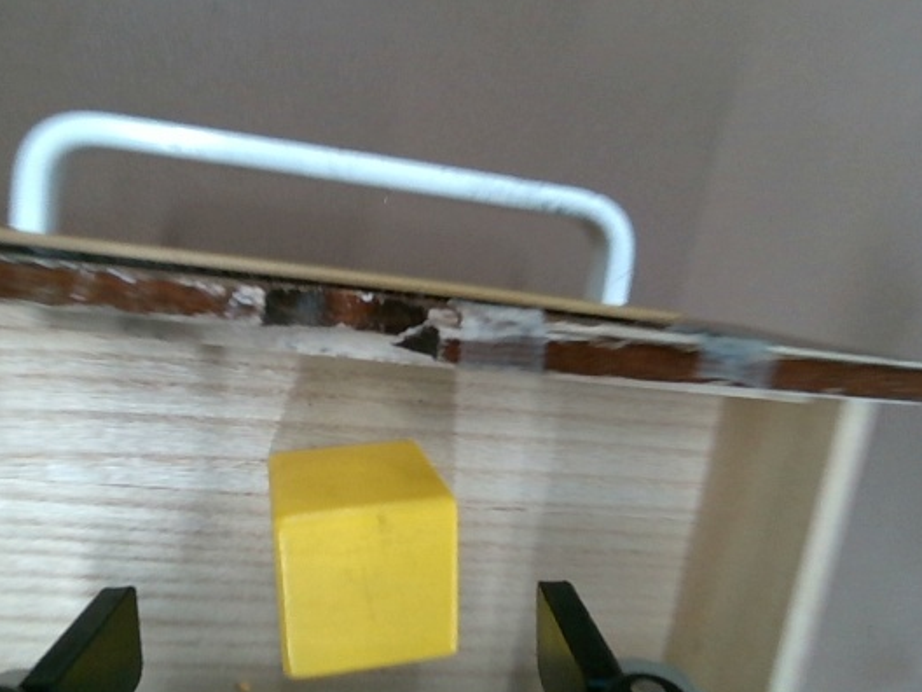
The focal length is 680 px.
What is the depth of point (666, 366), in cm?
15.9
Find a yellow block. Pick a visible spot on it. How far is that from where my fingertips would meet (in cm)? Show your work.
Where the fingertips would meet: at (340, 596), depth ≈ 16.4 cm
Yellow block: at (360, 554), depth ≈ 14.9 cm
Forward = object depth - fingertip depth = 14.9 - 16.4 = -1.5 cm
Right of the fingertips ≈ 0.5 cm
Down from the fingertips ≈ -1.5 cm
Straight-line distance = sqrt(forward^2 + right^2 + down^2) = sqrt((-1.5)^2 + 0.5^2 + (-1.5)^2) = 2.2 cm
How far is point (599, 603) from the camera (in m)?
0.249
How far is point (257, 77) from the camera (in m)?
0.286
